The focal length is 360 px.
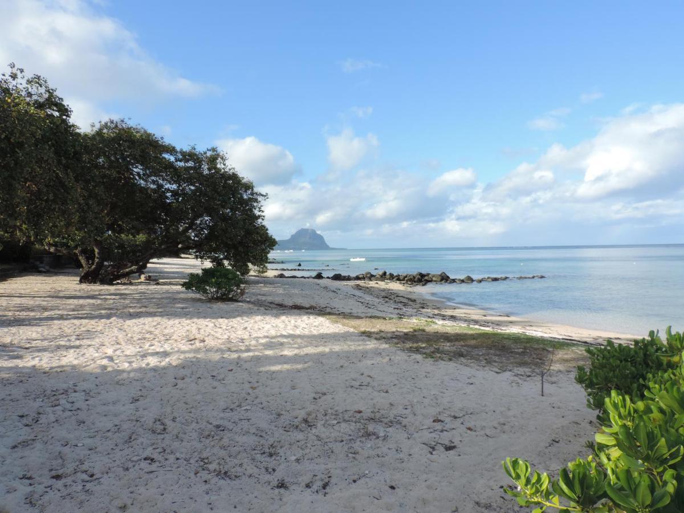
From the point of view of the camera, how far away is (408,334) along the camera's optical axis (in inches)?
415

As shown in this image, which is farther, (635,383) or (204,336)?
(204,336)

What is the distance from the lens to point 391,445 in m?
4.58

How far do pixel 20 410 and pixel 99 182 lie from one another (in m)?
11.2

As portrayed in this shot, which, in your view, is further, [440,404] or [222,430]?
[440,404]

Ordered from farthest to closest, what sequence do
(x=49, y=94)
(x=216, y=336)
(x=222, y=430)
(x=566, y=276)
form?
(x=566, y=276), (x=49, y=94), (x=216, y=336), (x=222, y=430)

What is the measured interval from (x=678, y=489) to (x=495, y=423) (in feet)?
12.6

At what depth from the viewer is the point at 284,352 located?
8.27 metres

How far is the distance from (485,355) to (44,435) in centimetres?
806

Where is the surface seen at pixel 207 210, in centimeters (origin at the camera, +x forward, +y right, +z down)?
(1728, -637, -221)

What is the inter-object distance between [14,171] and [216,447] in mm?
10411

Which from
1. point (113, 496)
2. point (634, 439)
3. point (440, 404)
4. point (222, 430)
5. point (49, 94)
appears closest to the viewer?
point (634, 439)

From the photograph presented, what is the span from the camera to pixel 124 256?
19.2 meters

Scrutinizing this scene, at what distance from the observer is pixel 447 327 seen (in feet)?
39.6

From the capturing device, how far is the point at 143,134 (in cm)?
1644

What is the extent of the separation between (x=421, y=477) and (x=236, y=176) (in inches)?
685

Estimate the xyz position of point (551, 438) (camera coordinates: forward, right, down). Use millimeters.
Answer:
(4770, 2746, 2387)

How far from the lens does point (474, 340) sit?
10.0 m

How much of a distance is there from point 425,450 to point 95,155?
1637cm

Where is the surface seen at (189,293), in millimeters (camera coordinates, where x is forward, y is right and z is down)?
(16812, -7045, 1699)

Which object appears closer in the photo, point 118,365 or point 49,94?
point 118,365

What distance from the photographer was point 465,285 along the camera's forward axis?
125 feet

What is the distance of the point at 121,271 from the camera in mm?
19672
